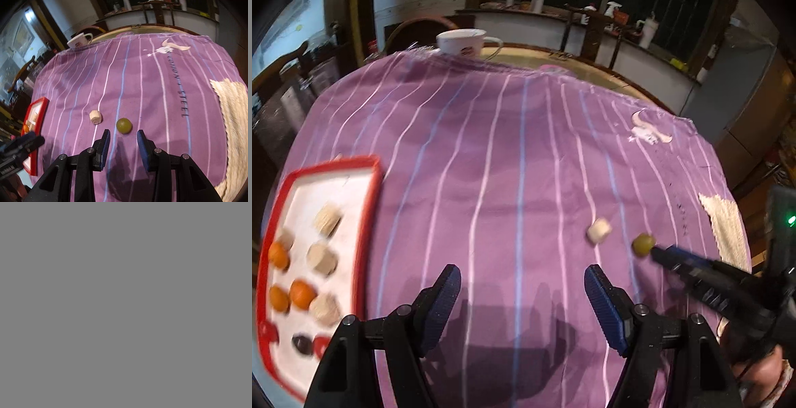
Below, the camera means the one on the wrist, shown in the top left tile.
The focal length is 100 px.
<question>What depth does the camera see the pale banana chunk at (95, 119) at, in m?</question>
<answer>The camera is separated from the pale banana chunk at (95, 119) by 0.172 m.</answer>
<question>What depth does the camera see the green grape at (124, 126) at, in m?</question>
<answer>The camera is separated from the green grape at (124, 126) by 0.145 m.</answer>
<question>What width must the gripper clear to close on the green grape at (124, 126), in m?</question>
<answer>The green grape at (124, 126) has a width of 0.028 m.</answer>
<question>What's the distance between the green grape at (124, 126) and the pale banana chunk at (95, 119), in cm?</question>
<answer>From the green grape at (124, 126) to the pale banana chunk at (95, 119) it is 6.0 cm.</answer>
